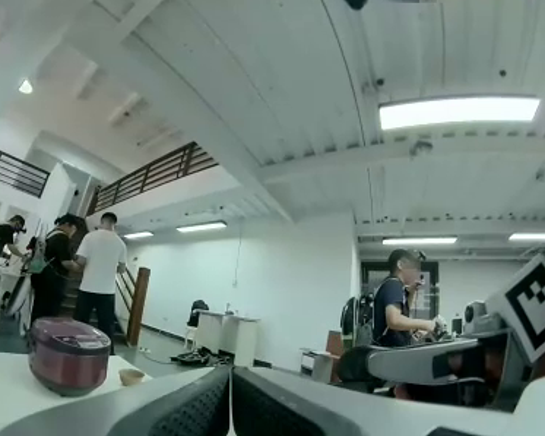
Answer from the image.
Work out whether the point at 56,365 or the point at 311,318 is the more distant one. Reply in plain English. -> Of the point at 56,365 and the point at 311,318, the one sitting further away is the point at 311,318.
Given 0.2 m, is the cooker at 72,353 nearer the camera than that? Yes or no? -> No.
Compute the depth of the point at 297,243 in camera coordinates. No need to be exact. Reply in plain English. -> The distance between the lens and the point at 297,243 is 3.6 m.
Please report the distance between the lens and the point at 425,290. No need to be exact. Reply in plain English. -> Measured from the camera, the point at 425,290 is 4.6 m away.
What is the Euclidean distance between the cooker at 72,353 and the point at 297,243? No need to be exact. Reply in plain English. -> A straight line from the cooker at 72,353 to the point at 297,243 would be 3.4 m long.
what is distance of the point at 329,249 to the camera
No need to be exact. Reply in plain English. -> From where the picture was taken, the point at 329,249 is about 3.4 m away.
